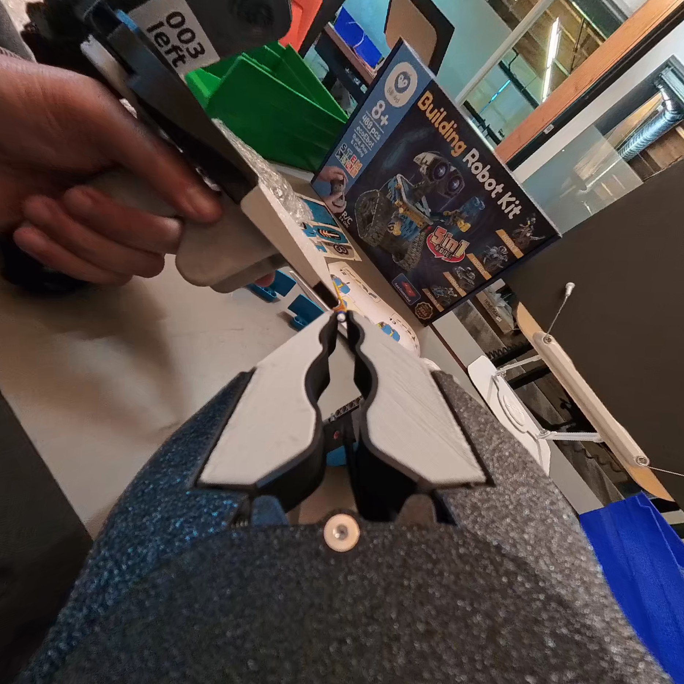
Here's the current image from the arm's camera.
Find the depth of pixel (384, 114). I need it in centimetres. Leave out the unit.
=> 42.0
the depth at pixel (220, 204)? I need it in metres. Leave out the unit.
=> 0.139
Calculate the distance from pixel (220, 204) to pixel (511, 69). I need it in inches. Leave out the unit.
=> 193.6
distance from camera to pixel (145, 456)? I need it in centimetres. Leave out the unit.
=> 15.7
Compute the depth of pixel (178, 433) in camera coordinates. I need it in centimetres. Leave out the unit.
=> 7.5
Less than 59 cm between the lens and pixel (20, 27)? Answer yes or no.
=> Yes.
